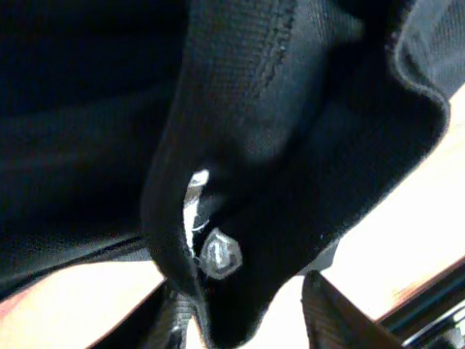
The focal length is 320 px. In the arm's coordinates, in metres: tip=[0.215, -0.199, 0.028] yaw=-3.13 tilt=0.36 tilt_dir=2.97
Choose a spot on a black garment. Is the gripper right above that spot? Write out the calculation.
Black garment: at (105, 96)
Going straight down, the gripper lands at: (229, 255)
Offset right in the picture ≈ -0.029 m
Offset up in the picture ≈ 0.050 m
Picture right, in the arm's axes = (cos(yaw), sin(yaw)) = (cos(-3.13), sin(-3.13)) = (-1.000, -0.012)
Picture up, in the arm's axes = (-sin(yaw), cos(yaw)) = (0.012, -1.000)
Move = offset right · picture right + offset up · picture up = -0.029 · (-1.000, -0.012) + 0.050 · (0.012, -1.000) = (0.030, -0.050) m
Goal = tip + move = (0.215, -0.199) + (0.030, -0.050) = (0.245, -0.249) m
Distance to move = √(0.030² + (-0.050)²) = 0.058 m
Lined up (within 0.02 m)? 0.058 ≥ 0.02, so no
